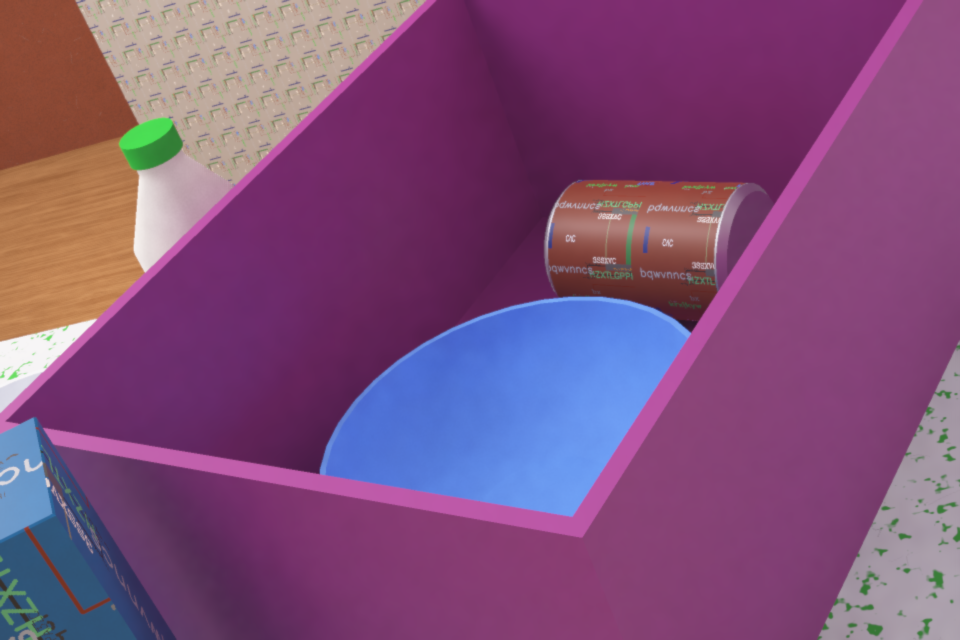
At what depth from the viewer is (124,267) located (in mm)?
3079

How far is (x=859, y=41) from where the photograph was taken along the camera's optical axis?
783mm

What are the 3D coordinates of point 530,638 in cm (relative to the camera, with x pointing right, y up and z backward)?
(1.8, -11.1, -53.7)

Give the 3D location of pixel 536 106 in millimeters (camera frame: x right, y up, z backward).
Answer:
(34, 127, -923)

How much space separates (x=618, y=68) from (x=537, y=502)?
264 mm

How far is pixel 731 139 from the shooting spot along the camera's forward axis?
2.836 ft

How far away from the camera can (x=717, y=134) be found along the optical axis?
0.867 metres

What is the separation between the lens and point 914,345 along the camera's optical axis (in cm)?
71.0

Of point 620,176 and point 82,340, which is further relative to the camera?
point 620,176

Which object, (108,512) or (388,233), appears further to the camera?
(388,233)

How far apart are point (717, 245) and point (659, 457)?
0.913ft

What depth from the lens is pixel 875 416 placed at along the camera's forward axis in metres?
0.677

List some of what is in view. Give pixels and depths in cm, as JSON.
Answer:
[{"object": "can", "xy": [651, 240], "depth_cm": 80.0}]

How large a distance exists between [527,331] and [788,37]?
0.204m

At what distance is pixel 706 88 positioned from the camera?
850mm

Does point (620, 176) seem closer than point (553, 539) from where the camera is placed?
No

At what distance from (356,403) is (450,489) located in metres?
0.064

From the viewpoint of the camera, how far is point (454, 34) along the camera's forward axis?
2.931 ft
